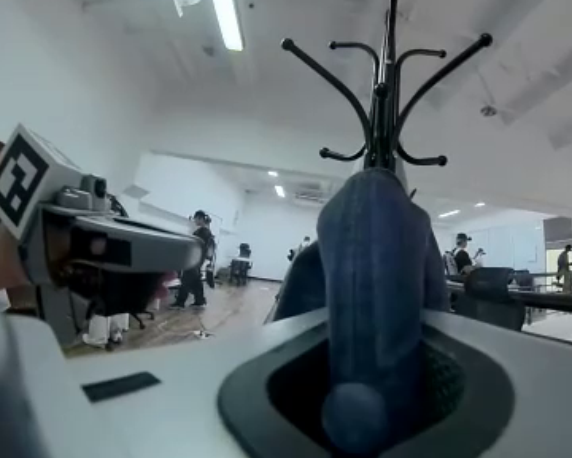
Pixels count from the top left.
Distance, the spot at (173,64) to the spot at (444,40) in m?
Roughly 3.41 metres in a straight line.
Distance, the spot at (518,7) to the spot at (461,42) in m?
Roughly 0.73 metres in a straight line.
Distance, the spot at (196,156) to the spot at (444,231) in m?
Roughly 4.58 metres in a straight line.
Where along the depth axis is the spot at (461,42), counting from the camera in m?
It's about 1.60 metres away.
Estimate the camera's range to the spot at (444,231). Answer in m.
Maybe 4.15 metres.
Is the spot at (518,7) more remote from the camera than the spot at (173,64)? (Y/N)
N
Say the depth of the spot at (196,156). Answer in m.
That's 3.21 metres.
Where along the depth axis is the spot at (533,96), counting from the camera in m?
Roughly 1.76 metres.
